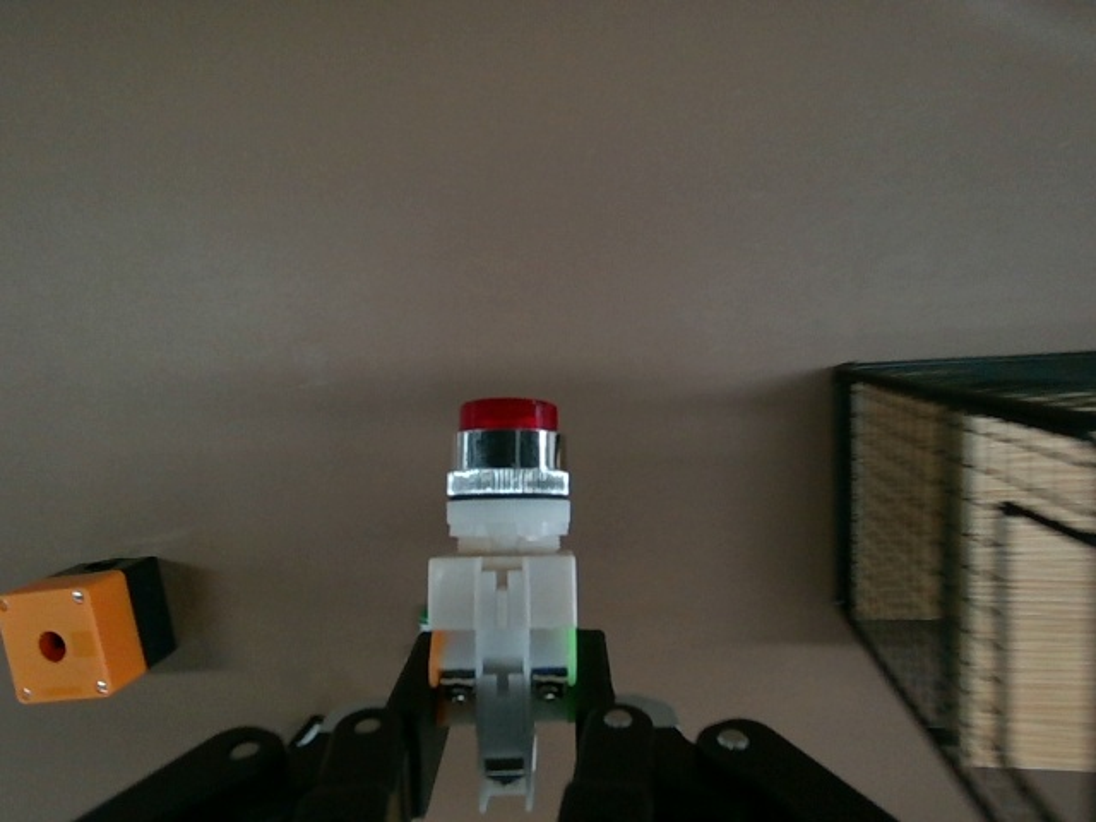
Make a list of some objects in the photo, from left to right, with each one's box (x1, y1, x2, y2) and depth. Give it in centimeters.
- orange black box: [0, 557, 176, 704], 43.3 cm
- black wire mesh basket: [836, 353, 1096, 822], 25.5 cm

